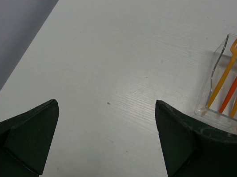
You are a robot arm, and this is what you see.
### Along the line the hand is pointing, how far ahead of the fingertips does the bins at [228, 116] lie?
6.3 cm.

### Camera view: the bins at [228, 116] left or right of the gripper?
Right.

